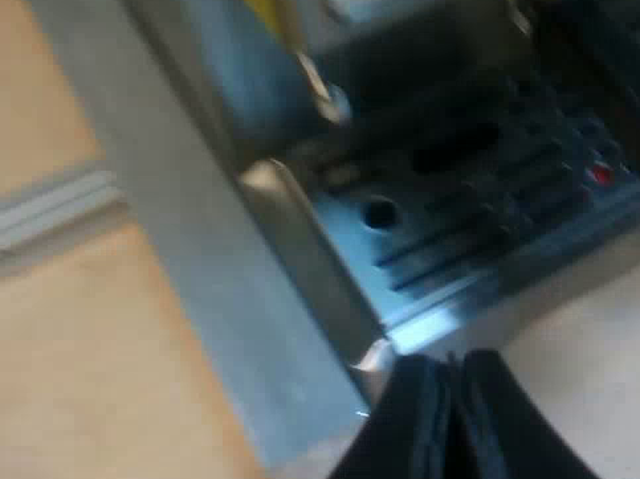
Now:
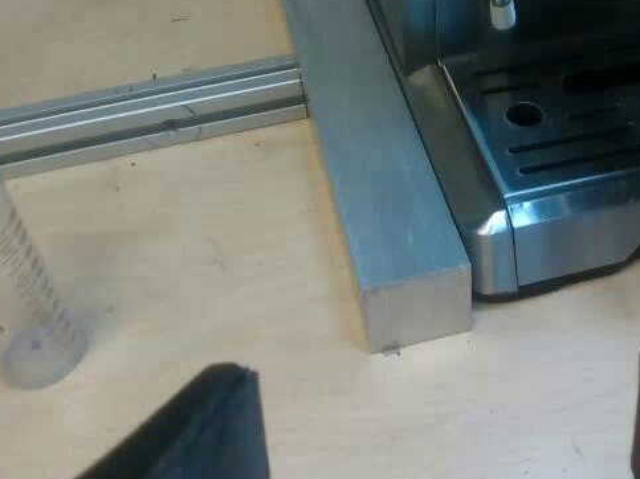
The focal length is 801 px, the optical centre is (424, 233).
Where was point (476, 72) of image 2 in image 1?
[318, 166]
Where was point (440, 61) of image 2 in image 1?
[277, 159]
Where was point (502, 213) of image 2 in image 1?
[385, 342]
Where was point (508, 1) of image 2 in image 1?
[340, 96]
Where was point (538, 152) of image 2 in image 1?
[405, 260]
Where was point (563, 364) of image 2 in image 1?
hidden
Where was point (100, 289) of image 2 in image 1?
out of view
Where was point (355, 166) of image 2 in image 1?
[215, 310]
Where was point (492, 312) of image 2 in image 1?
hidden
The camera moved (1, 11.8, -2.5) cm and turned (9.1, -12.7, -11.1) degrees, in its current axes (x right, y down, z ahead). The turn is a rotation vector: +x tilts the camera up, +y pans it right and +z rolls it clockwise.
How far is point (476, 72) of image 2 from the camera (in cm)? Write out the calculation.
In image 1: (318, 166)
Lens distortion: small
Corrected for the turn = (318, 166) rotated by (-9.1, 12.7, 11.1) degrees = (498, 291)
Disparity in y = 291 - 72 = 219 px
Pixels from centre = 291 - 233 = 58 px
Depth = (focal length · move down - pixels from centre · move ahead) / disparity = (801 · 11.8 - 58 · (-2.5)) / 219 = (9451.8 - (-145)) / 219 = 9596.8 / 219 = 43.8 cm
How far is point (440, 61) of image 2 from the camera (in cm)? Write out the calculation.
In image 1: (277, 159)
Lens distortion: small
Corrected for the turn = (277, 159) rotated by (-9.1, 12.7, 11.1) degrees = (460, 277)
Disparity in y = 277 - 61 = 216 px
Pixels from centre = 277 - 233 = 44 px
Depth = (focal length · move down - pixels from centre · move ahead) / disparity = (801 · 11.8 - 44 · (-2.5)) / 216 = (9451.8 - (-110)) / 216 = 9561.8 / 216 = 44.3 cm
